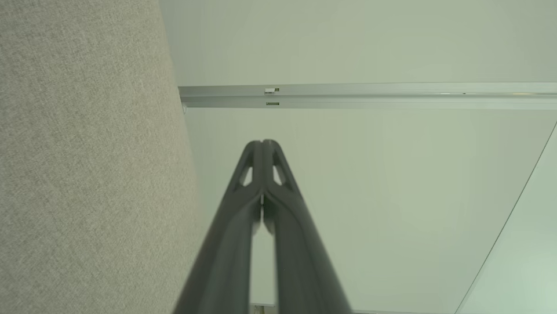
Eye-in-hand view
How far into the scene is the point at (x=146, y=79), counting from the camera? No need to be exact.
Around 28 centimeters
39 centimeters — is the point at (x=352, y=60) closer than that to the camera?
No
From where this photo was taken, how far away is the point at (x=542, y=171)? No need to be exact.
Around 76 centimeters
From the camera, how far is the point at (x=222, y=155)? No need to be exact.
Around 78 centimeters
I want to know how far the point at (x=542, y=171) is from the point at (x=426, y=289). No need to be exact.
Around 52 centimeters
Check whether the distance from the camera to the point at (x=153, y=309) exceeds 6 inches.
Yes
